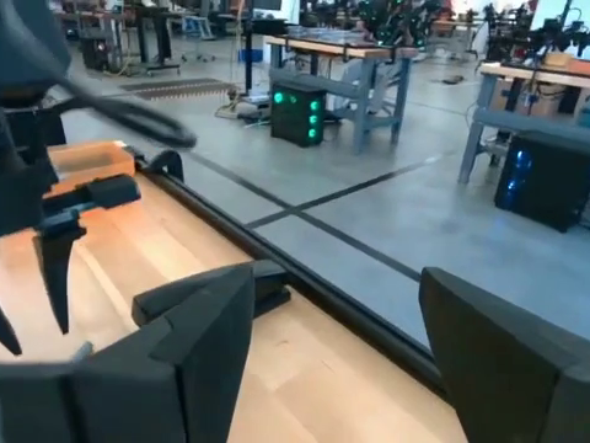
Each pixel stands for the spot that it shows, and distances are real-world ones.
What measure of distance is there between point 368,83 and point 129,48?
4036mm

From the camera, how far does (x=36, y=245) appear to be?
27.6 centimetres

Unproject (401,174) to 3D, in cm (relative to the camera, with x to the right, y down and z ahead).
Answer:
(84.2, -37.5, 315.6)

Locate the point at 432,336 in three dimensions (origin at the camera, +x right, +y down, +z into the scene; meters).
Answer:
(0.033, 0.028, 0.097)

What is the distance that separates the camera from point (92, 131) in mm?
3551

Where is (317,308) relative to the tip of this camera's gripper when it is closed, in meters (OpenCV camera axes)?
(0.012, 0.070, 0.296)

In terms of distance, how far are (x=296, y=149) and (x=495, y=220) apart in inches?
69.30

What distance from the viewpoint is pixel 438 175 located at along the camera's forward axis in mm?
3164

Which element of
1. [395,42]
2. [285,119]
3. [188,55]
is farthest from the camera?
[188,55]

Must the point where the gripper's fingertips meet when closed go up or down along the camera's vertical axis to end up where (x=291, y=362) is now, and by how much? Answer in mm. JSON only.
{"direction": "down", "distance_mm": 103}

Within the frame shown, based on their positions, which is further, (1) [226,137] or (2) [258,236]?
(1) [226,137]

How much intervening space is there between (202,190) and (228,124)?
1.679m

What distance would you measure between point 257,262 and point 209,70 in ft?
20.041

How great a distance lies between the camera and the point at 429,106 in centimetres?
502.9

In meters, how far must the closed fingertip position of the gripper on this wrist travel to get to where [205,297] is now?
0.038

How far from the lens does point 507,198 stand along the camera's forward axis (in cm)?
268.2

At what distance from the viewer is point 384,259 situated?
2.069 m

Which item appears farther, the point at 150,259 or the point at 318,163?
the point at 318,163

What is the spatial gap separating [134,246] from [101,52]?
592.9cm

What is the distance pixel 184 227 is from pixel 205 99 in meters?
4.925

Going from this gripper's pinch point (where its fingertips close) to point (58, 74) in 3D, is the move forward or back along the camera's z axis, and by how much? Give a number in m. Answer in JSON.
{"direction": "forward", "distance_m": 0.084}

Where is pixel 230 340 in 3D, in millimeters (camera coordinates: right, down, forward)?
(-14, 26, 89)

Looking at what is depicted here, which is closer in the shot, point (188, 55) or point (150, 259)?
point (150, 259)

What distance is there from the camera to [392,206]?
2.643 m

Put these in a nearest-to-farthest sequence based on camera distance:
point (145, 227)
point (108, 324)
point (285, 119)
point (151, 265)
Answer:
point (108, 324), point (151, 265), point (145, 227), point (285, 119)

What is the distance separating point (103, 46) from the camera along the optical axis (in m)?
5.396

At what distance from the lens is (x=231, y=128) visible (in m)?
4.057
